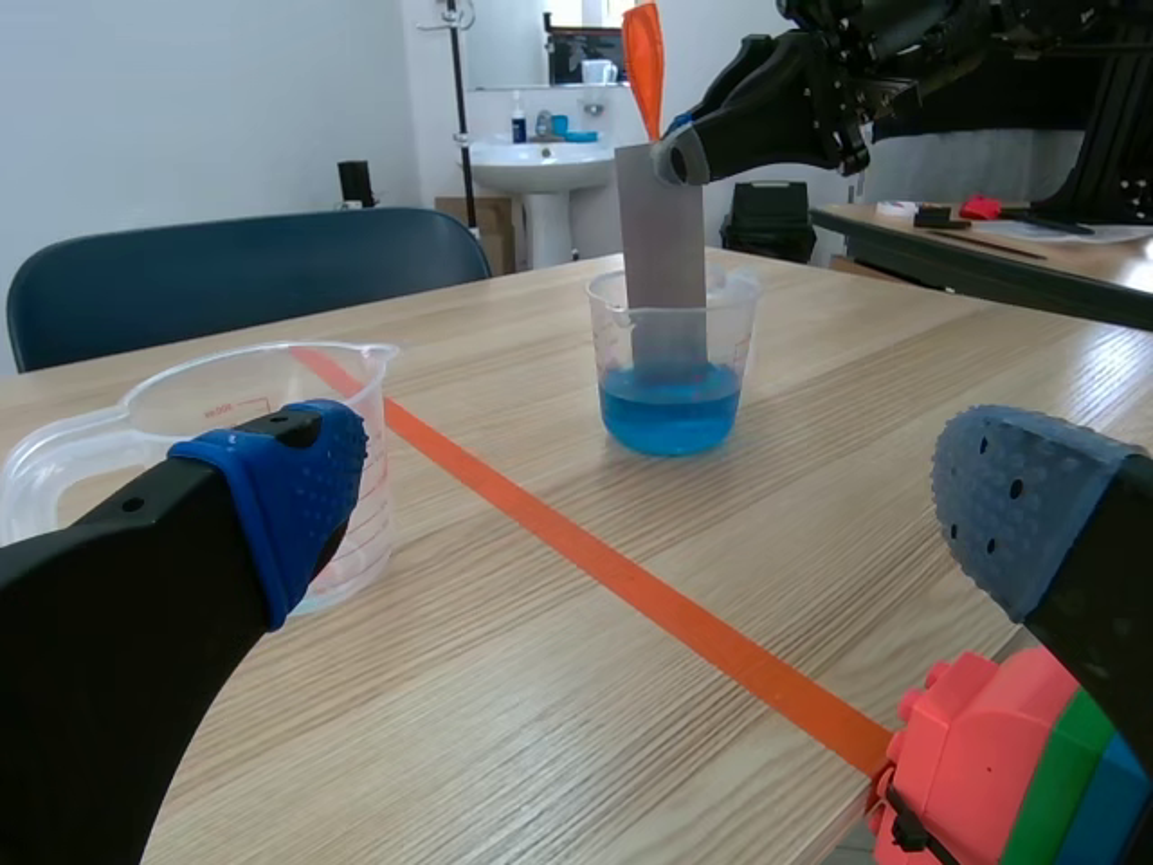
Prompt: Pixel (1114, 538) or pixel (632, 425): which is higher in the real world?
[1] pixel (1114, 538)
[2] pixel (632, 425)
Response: 1

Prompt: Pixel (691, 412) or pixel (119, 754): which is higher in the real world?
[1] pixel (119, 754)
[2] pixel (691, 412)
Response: 1

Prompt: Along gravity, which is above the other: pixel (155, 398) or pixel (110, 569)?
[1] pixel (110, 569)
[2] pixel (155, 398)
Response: 1

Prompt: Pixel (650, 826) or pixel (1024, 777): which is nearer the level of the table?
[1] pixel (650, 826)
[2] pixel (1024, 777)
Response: 1

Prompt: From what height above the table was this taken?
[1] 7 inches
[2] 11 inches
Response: 1

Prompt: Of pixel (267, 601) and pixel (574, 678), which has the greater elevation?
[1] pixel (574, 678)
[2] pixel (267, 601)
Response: 2

